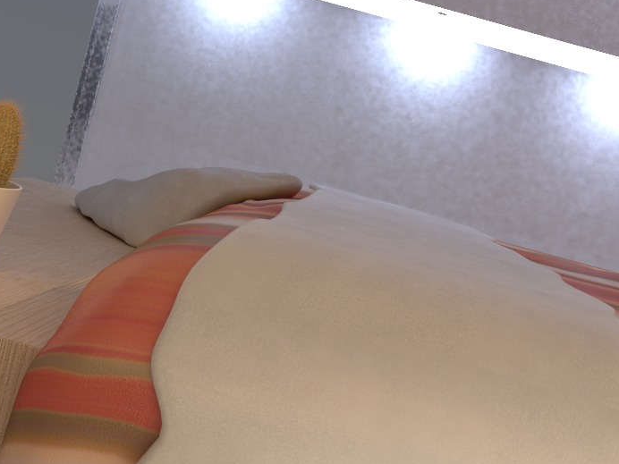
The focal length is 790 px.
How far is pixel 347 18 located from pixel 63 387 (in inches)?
128

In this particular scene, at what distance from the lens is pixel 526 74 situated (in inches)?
144

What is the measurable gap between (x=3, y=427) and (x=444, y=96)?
3.19 metres

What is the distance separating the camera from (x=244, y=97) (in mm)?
3760

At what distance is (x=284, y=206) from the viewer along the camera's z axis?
1.21 meters

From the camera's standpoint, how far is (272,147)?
3772 millimetres

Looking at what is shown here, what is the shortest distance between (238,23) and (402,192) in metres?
1.11

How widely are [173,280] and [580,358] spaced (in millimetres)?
400

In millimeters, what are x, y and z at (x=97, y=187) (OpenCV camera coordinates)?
(-525, -112, 2014)

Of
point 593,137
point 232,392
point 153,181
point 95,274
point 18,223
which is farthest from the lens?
point 593,137

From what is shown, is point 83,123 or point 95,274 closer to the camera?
point 95,274

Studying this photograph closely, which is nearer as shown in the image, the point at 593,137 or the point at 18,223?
the point at 18,223

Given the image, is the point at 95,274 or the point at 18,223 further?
the point at 18,223

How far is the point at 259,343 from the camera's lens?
28.0 inches

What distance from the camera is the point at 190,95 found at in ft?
12.4

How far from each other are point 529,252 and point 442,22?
71.6 inches

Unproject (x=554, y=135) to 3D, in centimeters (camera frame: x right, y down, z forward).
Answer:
(116, -46, 368)

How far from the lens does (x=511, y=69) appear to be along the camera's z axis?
367cm

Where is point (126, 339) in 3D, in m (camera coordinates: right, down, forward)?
(-0.16, 0.09, 0.71)

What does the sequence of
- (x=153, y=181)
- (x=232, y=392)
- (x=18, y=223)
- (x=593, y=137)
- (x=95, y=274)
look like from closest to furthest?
(x=232, y=392), (x=95, y=274), (x=18, y=223), (x=153, y=181), (x=593, y=137)

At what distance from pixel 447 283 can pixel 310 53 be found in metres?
3.03

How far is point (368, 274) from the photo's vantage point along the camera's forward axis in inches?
31.7

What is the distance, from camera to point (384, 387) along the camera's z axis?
70cm
